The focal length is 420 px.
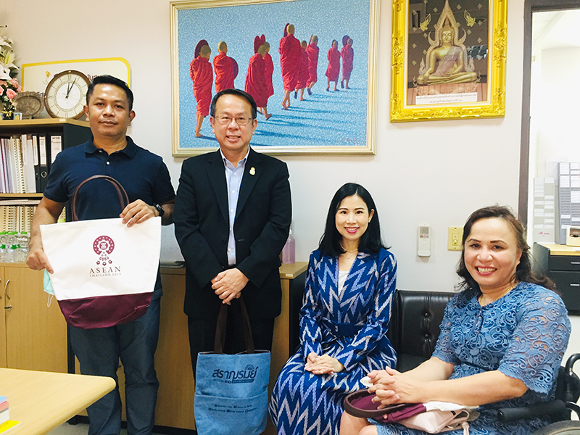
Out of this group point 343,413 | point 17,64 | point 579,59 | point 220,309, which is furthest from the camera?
point 579,59

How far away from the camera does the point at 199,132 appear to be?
2498 millimetres

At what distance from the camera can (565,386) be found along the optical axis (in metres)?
1.31

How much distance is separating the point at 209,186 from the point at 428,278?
4.22ft

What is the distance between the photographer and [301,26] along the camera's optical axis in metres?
2.34

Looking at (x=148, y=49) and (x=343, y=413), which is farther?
(x=148, y=49)

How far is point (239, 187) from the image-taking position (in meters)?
1.95

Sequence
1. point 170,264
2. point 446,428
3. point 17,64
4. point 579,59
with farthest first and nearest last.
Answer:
point 579,59 → point 17,64 → point 170,264 → point 446,428

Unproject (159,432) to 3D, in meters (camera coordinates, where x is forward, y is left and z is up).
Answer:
(2.29, 0.71, -1.17)

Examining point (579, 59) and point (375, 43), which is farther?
point (579, 59)

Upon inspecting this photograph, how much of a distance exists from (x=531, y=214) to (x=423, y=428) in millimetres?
4689

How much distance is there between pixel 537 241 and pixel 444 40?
3881 mm

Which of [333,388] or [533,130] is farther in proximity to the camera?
[533,130]

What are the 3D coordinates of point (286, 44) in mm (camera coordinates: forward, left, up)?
(2363, 18, 975)

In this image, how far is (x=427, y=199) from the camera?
229 cm

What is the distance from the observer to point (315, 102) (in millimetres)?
2354

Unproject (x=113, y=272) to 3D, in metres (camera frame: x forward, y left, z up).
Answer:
(1.71, 0.72, -0.23)

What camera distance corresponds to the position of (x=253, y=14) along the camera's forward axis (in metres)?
2.39

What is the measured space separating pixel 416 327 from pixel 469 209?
2.31 ft

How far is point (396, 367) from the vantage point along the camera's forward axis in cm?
190

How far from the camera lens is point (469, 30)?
2160mm

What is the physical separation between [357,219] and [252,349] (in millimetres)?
747

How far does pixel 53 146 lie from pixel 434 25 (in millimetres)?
2218
